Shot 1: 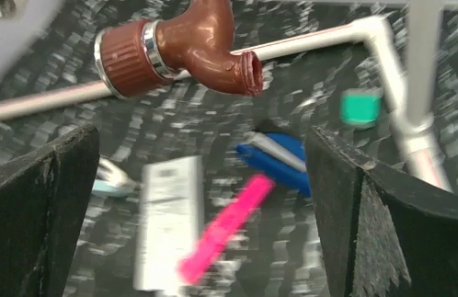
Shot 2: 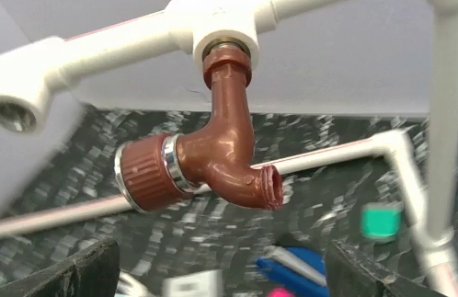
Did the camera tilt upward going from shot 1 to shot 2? yes
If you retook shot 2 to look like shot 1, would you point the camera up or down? down
